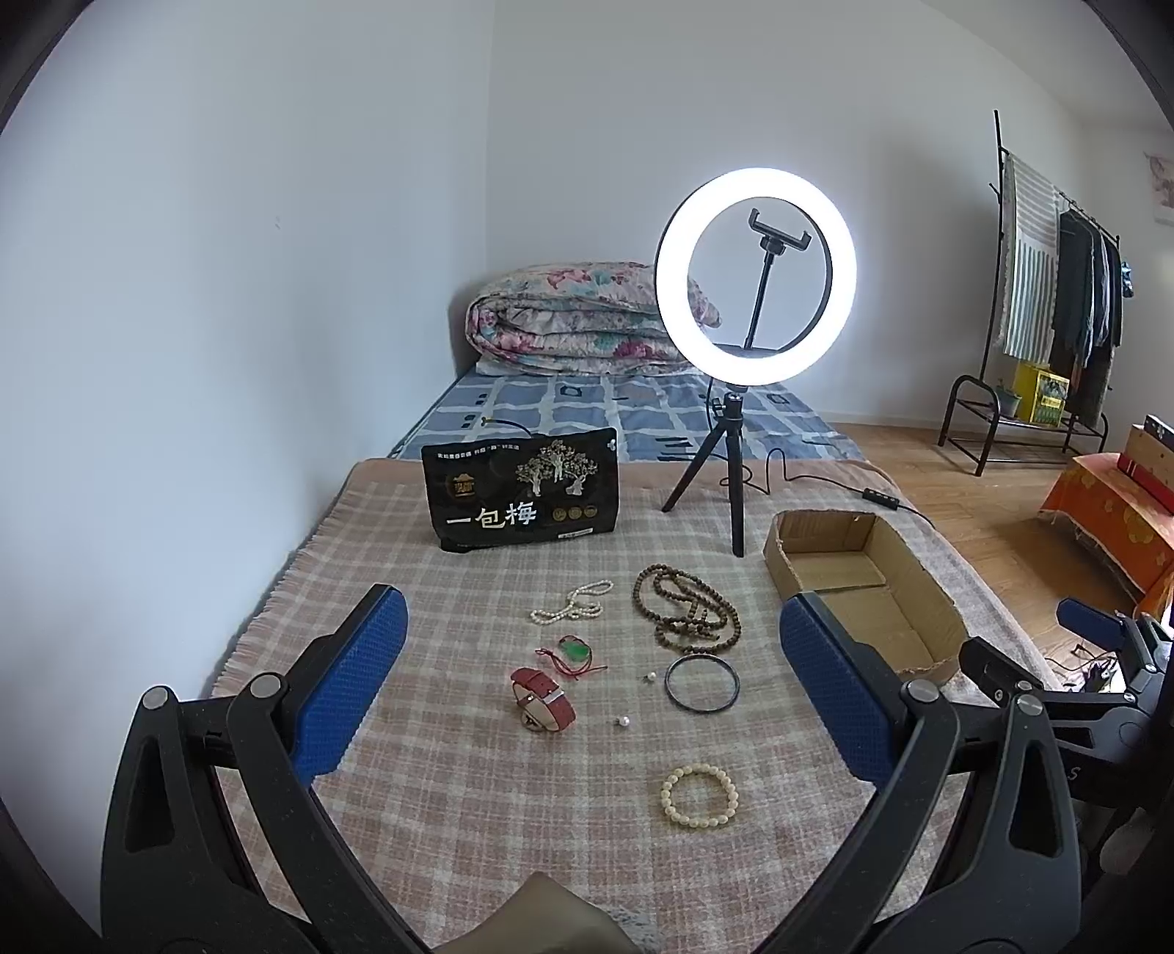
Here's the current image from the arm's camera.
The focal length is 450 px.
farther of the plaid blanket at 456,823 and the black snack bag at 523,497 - The black snack bag
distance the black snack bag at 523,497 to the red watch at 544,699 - 28.3cm
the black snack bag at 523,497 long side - 24.0cm
